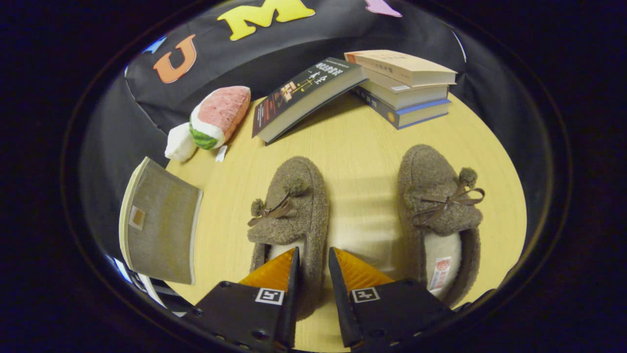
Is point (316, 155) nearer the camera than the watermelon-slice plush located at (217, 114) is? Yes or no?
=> Yes
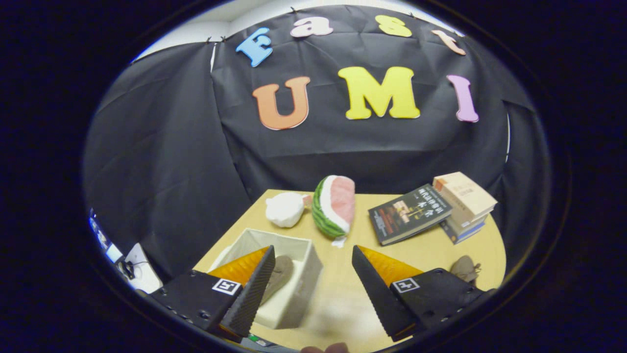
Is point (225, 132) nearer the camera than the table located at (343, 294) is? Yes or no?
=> No
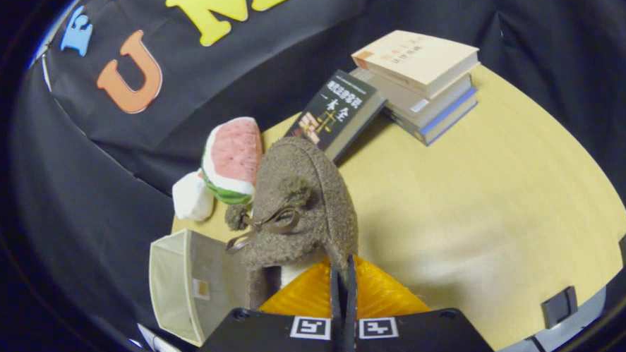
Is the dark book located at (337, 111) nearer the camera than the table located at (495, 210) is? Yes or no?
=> No
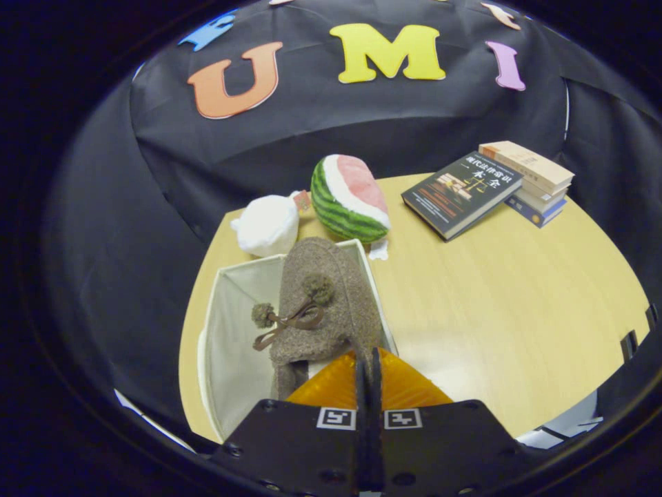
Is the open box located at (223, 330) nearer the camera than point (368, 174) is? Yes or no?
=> Yes
